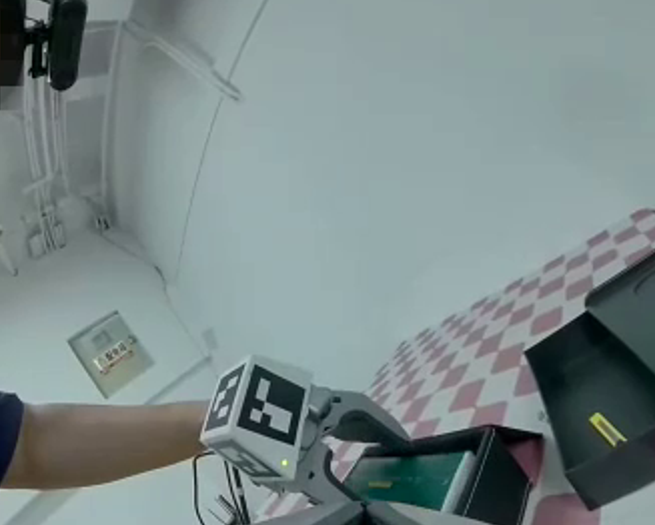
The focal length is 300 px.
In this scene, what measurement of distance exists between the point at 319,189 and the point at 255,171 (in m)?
0.375

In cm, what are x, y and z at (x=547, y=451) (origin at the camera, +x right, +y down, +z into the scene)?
(23.7, 19.0, 22.7)

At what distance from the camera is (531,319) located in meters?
0.549

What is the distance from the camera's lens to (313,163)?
1.227m

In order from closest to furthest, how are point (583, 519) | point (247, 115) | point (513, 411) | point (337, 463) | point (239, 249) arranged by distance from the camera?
point (583, 519)
point (513, 411)
point (337, 463)
point (247, 115)
point (239, 249)

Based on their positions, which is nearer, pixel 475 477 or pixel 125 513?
pixel 475 477

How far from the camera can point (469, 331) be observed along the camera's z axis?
76.5 centimetres

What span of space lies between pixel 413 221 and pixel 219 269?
1.340m

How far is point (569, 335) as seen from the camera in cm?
32.4

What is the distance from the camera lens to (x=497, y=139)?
0.795 m

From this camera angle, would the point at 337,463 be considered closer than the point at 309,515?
No

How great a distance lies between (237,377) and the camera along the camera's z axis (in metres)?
0.212

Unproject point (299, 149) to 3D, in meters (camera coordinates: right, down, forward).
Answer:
(-0.114, -0.453, 1.245)

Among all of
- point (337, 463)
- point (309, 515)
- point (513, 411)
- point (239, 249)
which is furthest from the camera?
point (239, 249)

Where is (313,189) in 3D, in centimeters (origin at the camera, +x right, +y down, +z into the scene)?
(-5.8, -29.6, 126.9)

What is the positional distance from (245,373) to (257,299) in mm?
1629

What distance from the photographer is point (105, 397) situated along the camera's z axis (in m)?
1.867

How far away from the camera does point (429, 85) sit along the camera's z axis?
86.8 cm

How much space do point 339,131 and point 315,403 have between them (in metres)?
1.055

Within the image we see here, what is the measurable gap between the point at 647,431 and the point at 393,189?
100.0cm

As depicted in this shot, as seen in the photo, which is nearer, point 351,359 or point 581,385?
point 581,385

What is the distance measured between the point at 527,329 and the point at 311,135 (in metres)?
1.015

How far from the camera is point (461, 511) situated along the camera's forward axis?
0.153m
